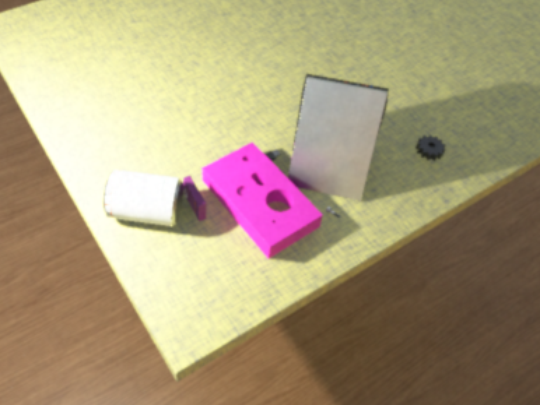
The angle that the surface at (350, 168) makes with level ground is 63°.
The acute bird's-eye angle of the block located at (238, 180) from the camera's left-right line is 52°.
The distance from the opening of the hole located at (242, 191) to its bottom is 0.2 inches.
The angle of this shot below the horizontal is 54°.
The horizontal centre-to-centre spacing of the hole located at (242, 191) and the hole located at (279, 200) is 2.3 inches.
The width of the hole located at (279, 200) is 1.7 inches.
